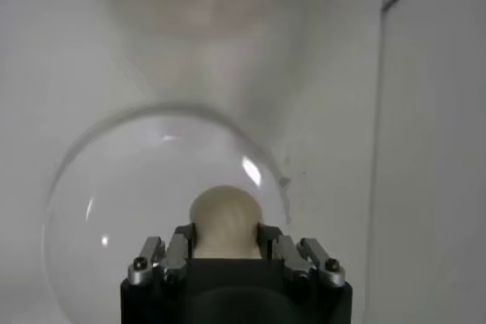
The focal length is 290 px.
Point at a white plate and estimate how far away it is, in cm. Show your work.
Position in the image: (161, 153)
Endpoints: (44, 256), (252, 144)
Apparent size = √((252 - 44)² + (256 - 144)²) = 236 px
Actual size ≈ 31.5 cm
Distance = focal length · actual size / apparent size = 290 · 31.5 / 236 = 38.7 cm
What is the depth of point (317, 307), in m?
0.133
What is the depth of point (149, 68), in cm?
40.3
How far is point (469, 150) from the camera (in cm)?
32.4
